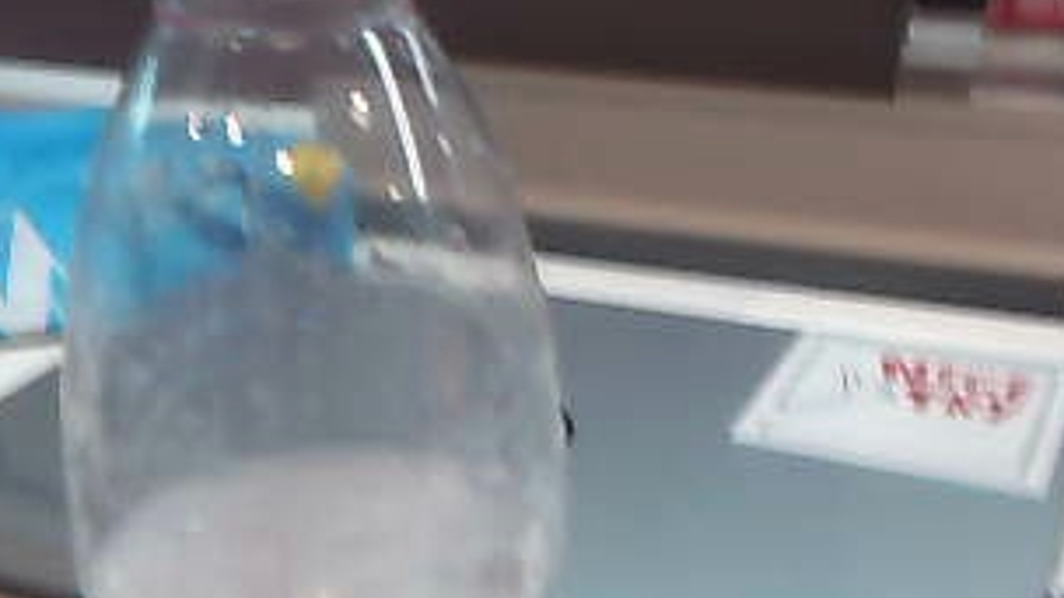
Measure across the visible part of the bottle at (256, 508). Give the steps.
True span ≈ 6.0 cm
Opposite edges: (71, 508), (561, 508)
Apparent span = 561 - 71 = 490 px
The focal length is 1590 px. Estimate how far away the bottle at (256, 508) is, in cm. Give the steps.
Depth = focal length · true span / apparent span = 1590 · 6.0 / 490 = 19.5 cm
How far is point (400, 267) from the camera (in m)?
0.18
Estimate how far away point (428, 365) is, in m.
0.18
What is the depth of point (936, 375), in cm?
51.4
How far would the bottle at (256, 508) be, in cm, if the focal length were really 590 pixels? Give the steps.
Depth = focal length · true span / apparent span = 590 · 6.0 / 490 = 7.2 cm
